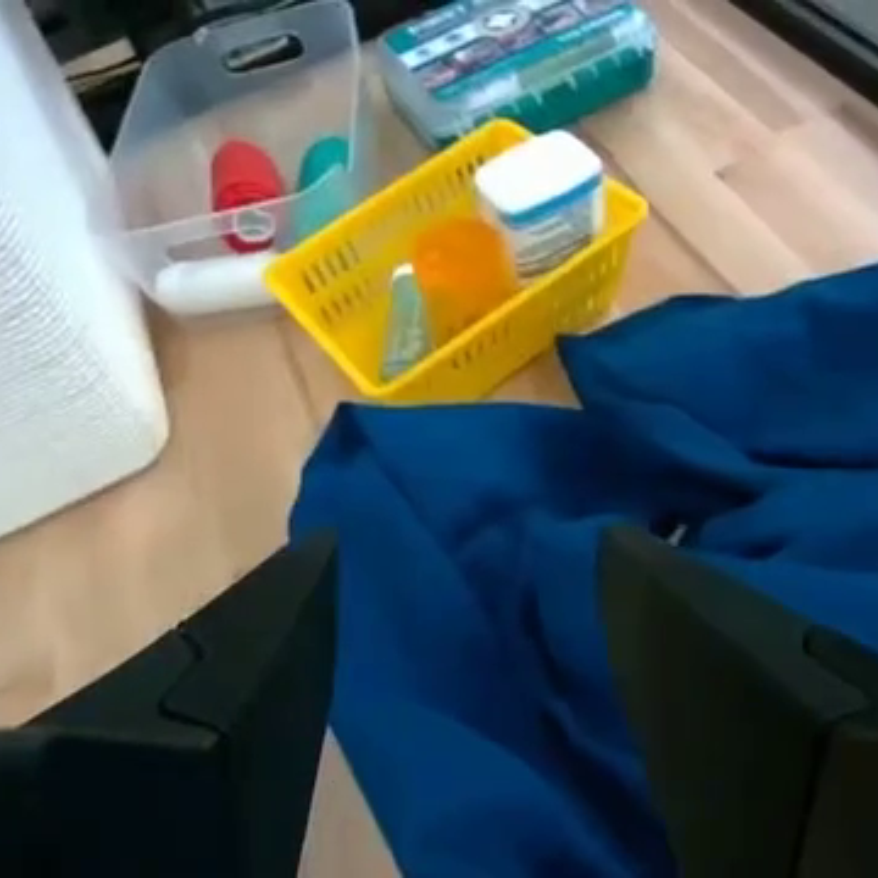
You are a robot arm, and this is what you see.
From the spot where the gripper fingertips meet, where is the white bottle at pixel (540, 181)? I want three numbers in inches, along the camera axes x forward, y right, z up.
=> 8.9, 1.8, 5.0
